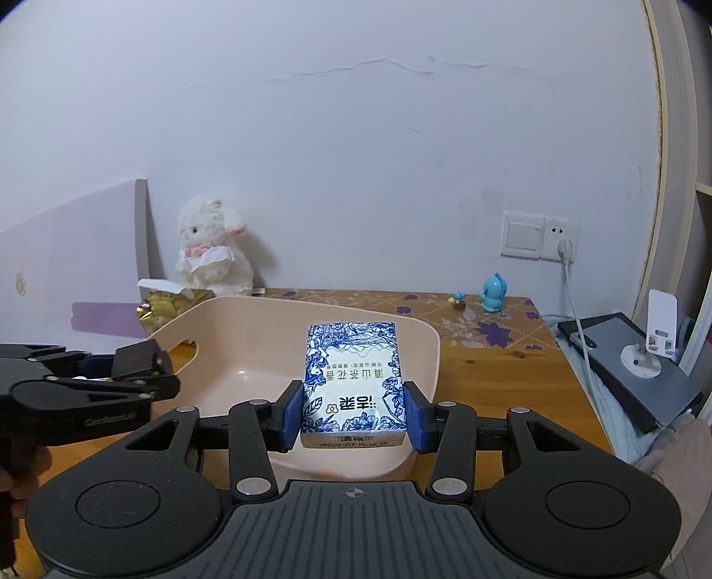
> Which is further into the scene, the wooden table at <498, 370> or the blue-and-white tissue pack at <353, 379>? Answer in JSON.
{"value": "wooden table"}
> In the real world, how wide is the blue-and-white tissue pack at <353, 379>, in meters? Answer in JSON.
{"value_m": 0.041}
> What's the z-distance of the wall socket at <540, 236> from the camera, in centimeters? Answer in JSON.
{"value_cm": 58.0}
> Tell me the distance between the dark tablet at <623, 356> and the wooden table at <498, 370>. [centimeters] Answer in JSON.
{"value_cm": 30.7}
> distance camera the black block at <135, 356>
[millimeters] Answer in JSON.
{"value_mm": 212}
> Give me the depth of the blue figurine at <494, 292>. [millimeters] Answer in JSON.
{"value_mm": 572}
